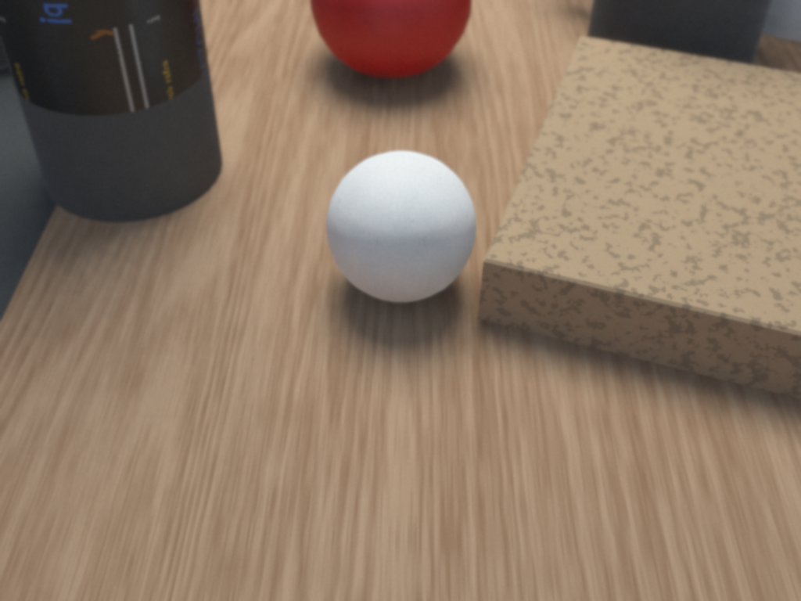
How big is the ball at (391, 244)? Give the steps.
Actual size ≈ 4.1 cm
Opposite edges: (367, 293), (434, 160)
Size in pixels = √((434 − 367)² + (293 − 160)²) = 149 px
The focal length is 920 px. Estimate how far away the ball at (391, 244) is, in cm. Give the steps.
Depth = focal length × actual size / size in pixels = 920 × 4.1 / 149 = 25.3 cm
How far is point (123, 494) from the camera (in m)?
0.221
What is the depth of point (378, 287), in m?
0.252
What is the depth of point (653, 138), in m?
0.294
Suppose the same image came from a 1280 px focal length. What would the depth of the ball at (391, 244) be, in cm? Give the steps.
Depth = focal length × actual size / size in pixels = 1280 × 4.1 / 149 = 35.2 cm
